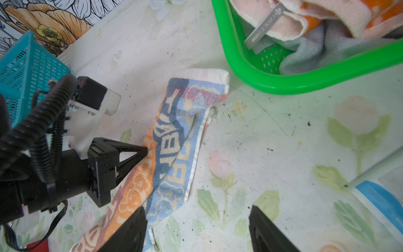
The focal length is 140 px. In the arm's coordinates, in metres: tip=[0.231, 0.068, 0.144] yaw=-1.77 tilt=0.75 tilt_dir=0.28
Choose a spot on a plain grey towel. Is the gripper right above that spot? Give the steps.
Plain grey towel: at (316, 50)
Spot straight below the gripper: (232, 183)
Offset right in the picture ≈ 0.115 m
Offset up in the picture ≈ 0.156 m
Picture right, in the arm's axes = (cos(yaw), sin(yaw)) = (cos(-1.77), sin(-1.77)) = (-0.198, -0.980)
Picture up, in the arm's axes = (-sin(yaw), cos(yaw)) = (0.980, -0.198)
Move = offset right * picture right + offset up * picture up = 0.115 * (-0.198, -0.980) + 0.156 * (0.980, -0.198) = (0.130, -0.144) m
Target = tip + move = (0.231, 0.068) + (0.130, -0.144) = (0.361, -0.076) m
Length of the move = sqrt(0.130^2 + (-0.144)^2) = 0.194 m
Lined up (within 0.02 m)? 0.194 >= 0.02, so no
